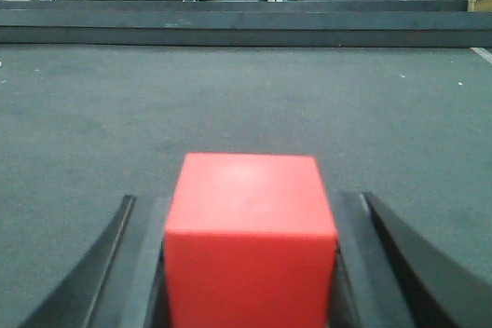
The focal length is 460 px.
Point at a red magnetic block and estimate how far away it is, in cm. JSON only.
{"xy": [252, 239], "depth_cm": 8.7}
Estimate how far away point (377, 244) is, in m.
0.092
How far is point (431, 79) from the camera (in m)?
0.817
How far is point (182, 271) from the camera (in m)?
0.089
